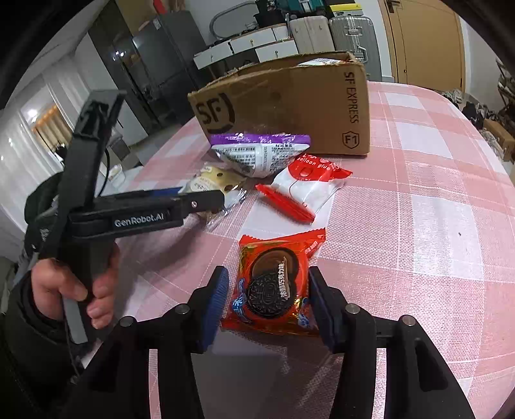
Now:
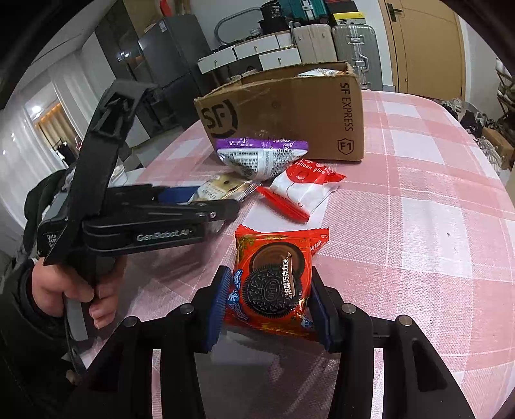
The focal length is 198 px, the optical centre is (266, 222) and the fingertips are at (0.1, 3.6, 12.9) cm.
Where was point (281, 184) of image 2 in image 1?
[283, 182]
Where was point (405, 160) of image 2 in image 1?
[412, 155]
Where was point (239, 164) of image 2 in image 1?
[236, 161]
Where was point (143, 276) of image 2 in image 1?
[139, 275]
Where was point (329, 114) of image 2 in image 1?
[334, 105]
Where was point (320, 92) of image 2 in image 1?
[322, 82]
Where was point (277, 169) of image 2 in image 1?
[277, 165]
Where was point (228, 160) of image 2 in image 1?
[225, 156]
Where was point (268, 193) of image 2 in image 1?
[270, 192]
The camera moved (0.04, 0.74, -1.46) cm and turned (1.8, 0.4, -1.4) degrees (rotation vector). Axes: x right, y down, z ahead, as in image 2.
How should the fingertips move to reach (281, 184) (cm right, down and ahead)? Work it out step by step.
In image 1: (283, 182)
Lens distortion: small
Corrected for the turn = (283, 182) rotated by (-1.8, -0.4, 1.4) degrees = (282, 189)
Shift in y = 189 - 184 = 5 px, too small to triangulate
Depth by eye ≈ 20.3 cm
Right of the camera = (x - centre x) × depth / focal length = (281 - 266) × 20.3 / 198 = 1.5 cm
Down from the camera = (y - centre y) × depth / focal length = (184 - 222) × 20.3 / 198 = -3.9 cm
Offset = (right, down, depth) - fingertips = (1.5, -3.9, 20.3) - (0.1, 3.6, 12.9) = (1.4, -7.5, 7.4) cm
Is that point where the fingertips would close? no
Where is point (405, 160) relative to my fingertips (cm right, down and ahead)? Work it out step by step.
In image 1: (412, 155)
Lens distortion: too large to triangulate
Depth by eye ≈ 20.8 cm
Right of the camera ≈ 18.7 cm
Down from the camera ≈ -8.3 cm
Offset = (right, down, depth) - fingertips = (18.7, -8.3, 20.8) - (0.1, 3.6, 12.9) = (18.6, -11.9, 7.9) cm
Is that point where the fingertips would close? no
